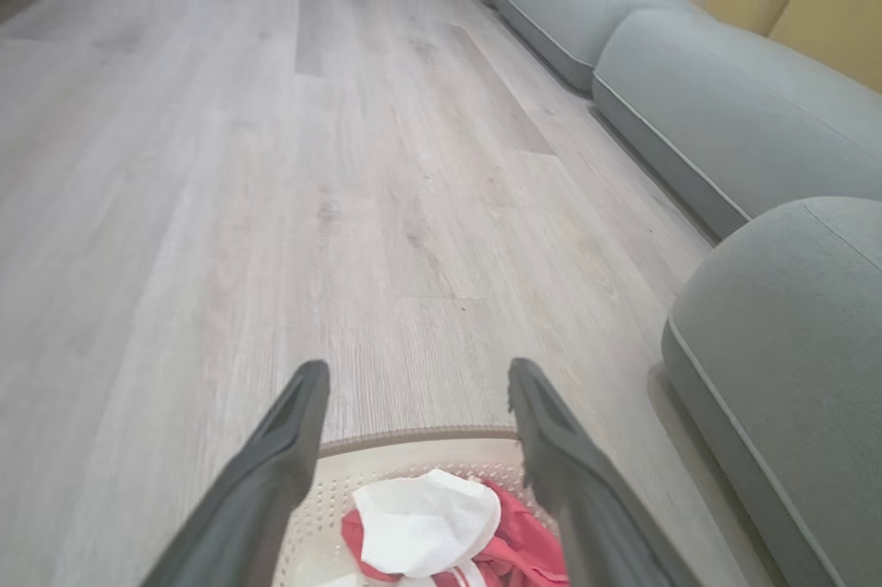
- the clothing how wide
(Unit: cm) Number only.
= 8.5
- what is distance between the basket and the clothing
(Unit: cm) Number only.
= 11.7
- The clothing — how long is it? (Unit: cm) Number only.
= 12.7
